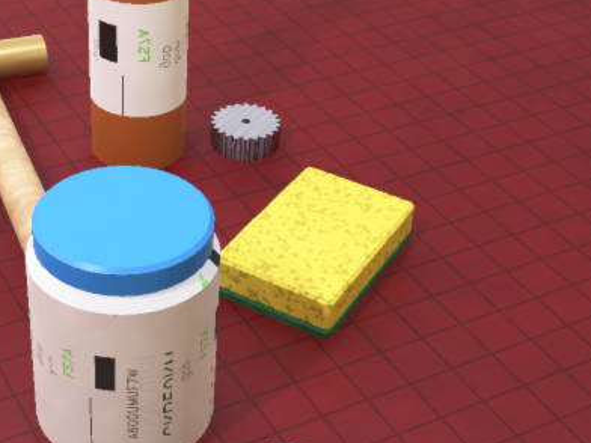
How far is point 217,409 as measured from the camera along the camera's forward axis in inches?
22.60

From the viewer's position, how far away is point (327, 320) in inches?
24.11

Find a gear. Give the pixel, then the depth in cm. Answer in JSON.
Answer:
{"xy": [244, 133], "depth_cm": 74.9}

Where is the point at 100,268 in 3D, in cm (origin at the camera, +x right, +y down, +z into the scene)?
(-7.8, 1.9, 46.9)

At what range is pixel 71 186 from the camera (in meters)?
0.512

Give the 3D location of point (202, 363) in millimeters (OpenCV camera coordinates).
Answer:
(-41, 63, 522)

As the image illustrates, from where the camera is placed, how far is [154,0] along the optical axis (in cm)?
66.9

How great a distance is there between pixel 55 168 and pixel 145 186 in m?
0.232

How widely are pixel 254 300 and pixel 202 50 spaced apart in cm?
29.6

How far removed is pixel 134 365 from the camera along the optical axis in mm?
494

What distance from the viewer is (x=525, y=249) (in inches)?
27.56

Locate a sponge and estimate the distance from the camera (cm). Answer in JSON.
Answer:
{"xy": [314, 252], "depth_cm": 63.8}

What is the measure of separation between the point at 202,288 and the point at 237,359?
0.118 meters

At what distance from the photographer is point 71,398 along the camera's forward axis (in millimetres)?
510

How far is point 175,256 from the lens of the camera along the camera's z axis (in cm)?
47.8

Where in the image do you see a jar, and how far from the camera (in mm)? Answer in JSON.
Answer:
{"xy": [124, 315], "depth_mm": 477}
